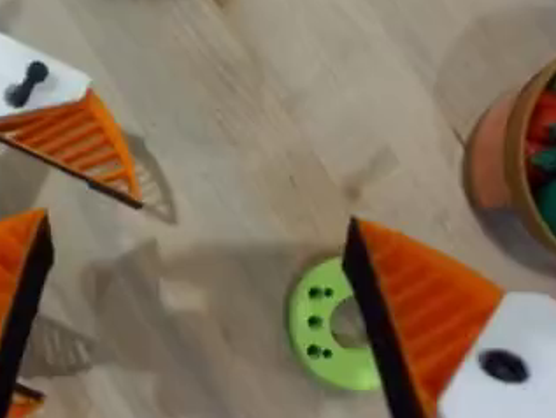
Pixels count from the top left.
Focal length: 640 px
distance from camera to the spot at pixel (390, 136):
463 mm
distance from camera to the black screw seen at (30, 79):
257 mm
distance from camera to the spot at pixel (427, 336):
138 mm
distance from camera to the spot at pixel (160, 232):
442 mm
